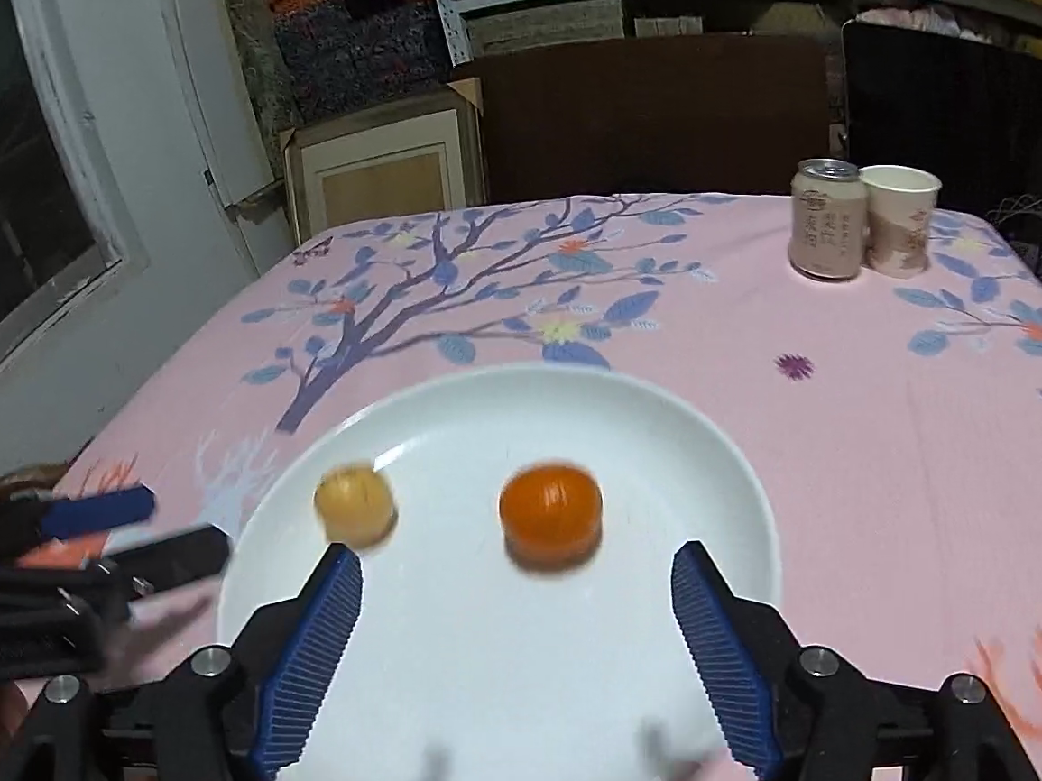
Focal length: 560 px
Seen in the photo, is the orange at column 548, row 504 positioned left or right of the pale yellow fruit at column 352, row 496?
=> right
What is the camera-frame offset (left/right, up/down, forward/back) of the plate at column 502, row 712 relative to the pale yellow fruit at column 352, row 496? Give it in inches. Count right and down and forward as positive.
=> 3.0, 3.1, -2.5
Using the plate at column 502, row 712 as the anchor, which vertical direction in the image is the orange at column 548, row 504? Answer up or down.
=> up
Quick check: is the orange at column 548, row 504 less than 0.8 in wide? (yes/no)
=> no
